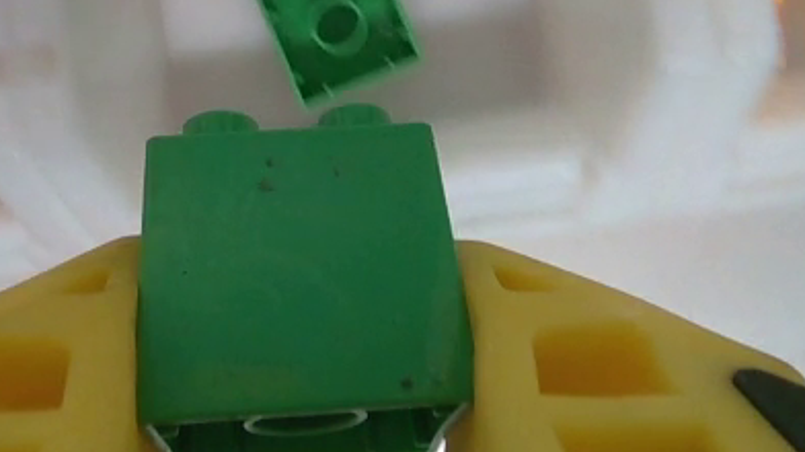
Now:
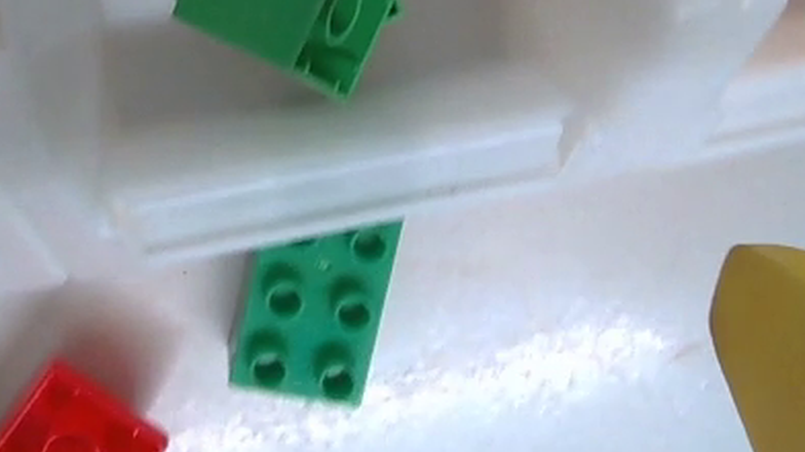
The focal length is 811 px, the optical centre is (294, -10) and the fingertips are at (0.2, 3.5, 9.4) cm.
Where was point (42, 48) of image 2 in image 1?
[99, 76]
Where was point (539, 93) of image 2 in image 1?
[561, 134]
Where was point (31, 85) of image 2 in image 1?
[77, 111]
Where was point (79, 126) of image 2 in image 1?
[130, 145]
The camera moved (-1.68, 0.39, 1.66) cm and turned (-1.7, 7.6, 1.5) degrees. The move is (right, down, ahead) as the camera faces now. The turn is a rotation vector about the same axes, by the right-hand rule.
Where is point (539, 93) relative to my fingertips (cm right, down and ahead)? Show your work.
Match in image 1: (561, 134)
Lens distortion: small
Without the rotation = (561, 134) rotated by (1.7, -7.6, -1.5) degrees = (448, 99)
Shift in x = 448 − 539 = -91 px
Pixels from centre = 448 − 294 = 154 px
Depth = (focal length × move right − pixels from centre × move ahead) ÷ shift = (811 × (-1.68) − 154 × 1.66) ÷ (-91) = (-1362.48 − 255.64) ÷ (-91) = -1618.12 ÷ (-91) = 17.8 cm
Right of the camera = (x − centre x) × depth ÷ focal length = (539 − 294) × 17.8 ÷ 811 = 5.4 cm
Down from the camera = (y − centre y) × depth ÷ focal length = (93 − (-10)) × 17.8 ÷ 811 = 2.3 cm
From the fingertips = (right, down, depth) − fingertips = (5.4, 2.3, 17.8) − (0.2, 3.5, 9.4) = (5.2, -1.2, 8.4) cm
Between the fingers? no
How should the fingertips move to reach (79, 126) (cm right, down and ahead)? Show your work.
Match in image 1: (130, 145)
Lens distortion: small
Without the rotation = (130, 145) rotated by (1.7, -7.6, -1.5) degrees = (19, 131)
Shift in x = 19 − 79 = -60 px
Pixels from centre = 19 − 294 = -275 px
Depth = (focal length × move right − pixels from centre × move ahead) ÷ shift = (811 × (-1.68) − (-275) × 1.66) ÷ (-60) = (-1362.48 − (-456.5)) ÷ (-60) = -905.98 ÷ (-60) = 15.1 cm
Right of the camera = (x − centre x) × depth ÷ focal length = (79 − 294) × 15.1 ÷ 811 = -4.0 cm
Down from the camera = (y − centre y) × depth ÷ focal length = (126 − (-10)) × 15.1 ÷ 811 = 2.5 cm
From the fingertips = (right, down, depth) − fingertips = (-4.0, 2.5, 15.1) − (0.2, 3.5, 9.4) = (-4.2, -1.0, 5.7) cm
Between the fingers? no
